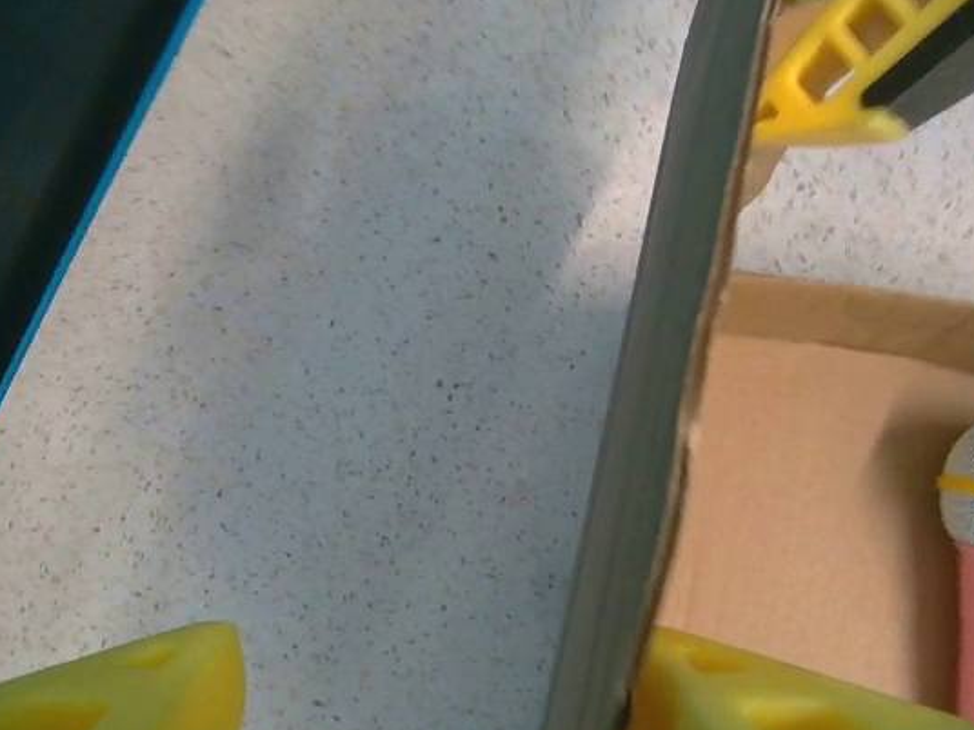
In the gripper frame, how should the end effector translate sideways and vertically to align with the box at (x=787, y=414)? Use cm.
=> Move the gripper 15.6 centimetres right and 7.2 centimetres down.
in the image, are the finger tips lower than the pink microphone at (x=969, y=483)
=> Yes.
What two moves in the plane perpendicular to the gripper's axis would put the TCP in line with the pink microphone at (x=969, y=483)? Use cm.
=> Go 19.7 centimetres right and 7.0 centimetres down.
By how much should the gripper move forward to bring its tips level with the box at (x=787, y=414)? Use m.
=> That'd be 0.206 metres.
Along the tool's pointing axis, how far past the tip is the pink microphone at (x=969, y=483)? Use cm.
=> Roughly 14.9 centimetres.
